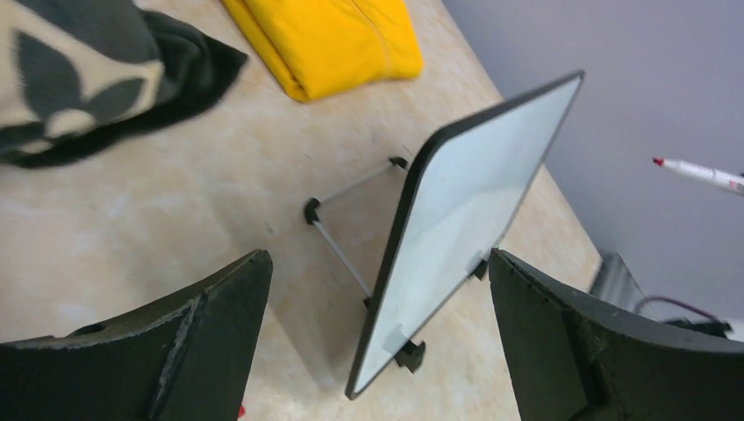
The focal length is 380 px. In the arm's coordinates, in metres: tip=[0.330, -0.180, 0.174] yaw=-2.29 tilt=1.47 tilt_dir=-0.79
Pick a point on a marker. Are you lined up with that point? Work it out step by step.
Marker: at (719, 179)
Where the gripper would land if lowered straight down: (244, 344)
Offset right in the image ≈ 0.191 m
Offset up in the image ≈ 0.072 m
Image right, in the arm's axes = (cos(yaw), sin(yaw)) = (cos(-2.29), sin(-2.29)) = (-0.659, -0.752)
Image up, in the arm's axes = (-sin(yaw), cos(yaw)) = (0.752, -0.659)
Move = offset right × image right + offset up × image up = 0.191 × (-0.659, -0.752) + 0.072 × (0.752, -0.659) = (-0.072, -0.191) m
New position = tip + move = (0.330, -0.180) + (-0.072, -0.191) = (0.258, -0.371) m
Length of the move = √((-0.072)² + (-0.191)²) = 0.204 m
Lined up (within 0.02 m)? 0.204 ≥ 0.02, so no
